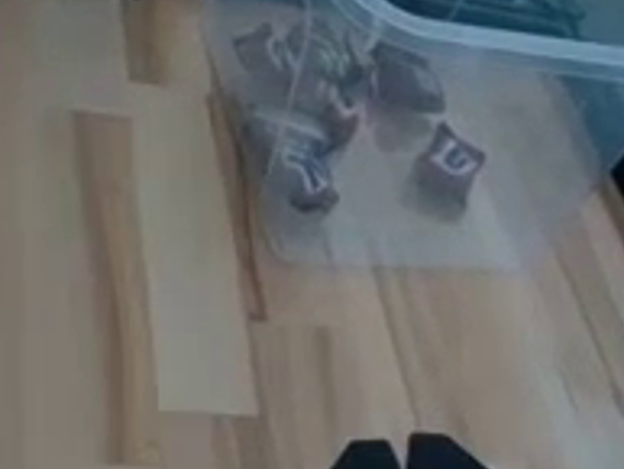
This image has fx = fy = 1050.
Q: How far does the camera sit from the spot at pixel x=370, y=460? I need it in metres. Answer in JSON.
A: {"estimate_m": 0.098}
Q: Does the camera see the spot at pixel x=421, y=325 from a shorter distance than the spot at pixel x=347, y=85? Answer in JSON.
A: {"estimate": false}
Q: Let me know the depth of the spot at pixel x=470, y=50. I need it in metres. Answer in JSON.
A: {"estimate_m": 0.389}
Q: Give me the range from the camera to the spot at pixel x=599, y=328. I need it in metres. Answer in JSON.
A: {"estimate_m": 0.539}
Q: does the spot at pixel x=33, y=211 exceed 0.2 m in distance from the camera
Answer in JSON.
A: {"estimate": true}
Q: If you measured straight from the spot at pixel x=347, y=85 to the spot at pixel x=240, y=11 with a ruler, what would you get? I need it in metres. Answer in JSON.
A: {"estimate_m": 0.138}
